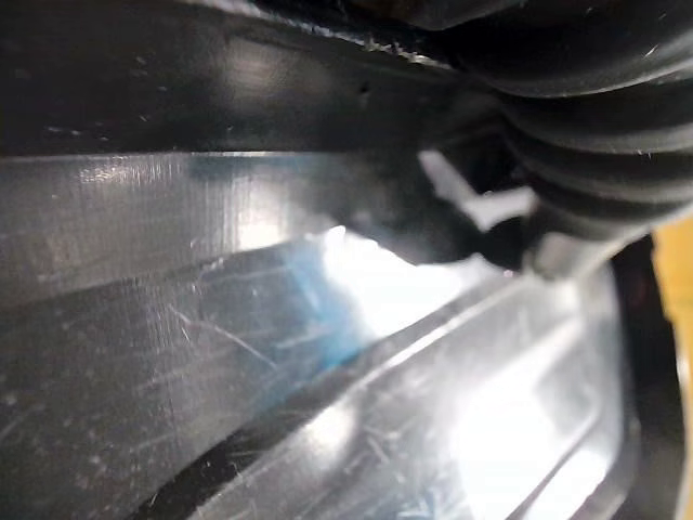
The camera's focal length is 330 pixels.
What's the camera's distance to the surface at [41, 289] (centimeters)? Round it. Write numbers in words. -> Five centimetres.
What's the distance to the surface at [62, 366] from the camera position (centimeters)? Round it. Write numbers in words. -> Five centimetres.
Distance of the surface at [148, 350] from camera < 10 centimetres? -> Yep.
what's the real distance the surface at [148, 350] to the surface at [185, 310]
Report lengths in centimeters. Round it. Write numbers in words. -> One centimetre.
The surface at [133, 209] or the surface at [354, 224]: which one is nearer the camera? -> The surface at [133, 209].
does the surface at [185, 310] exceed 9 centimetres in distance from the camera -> Nope.
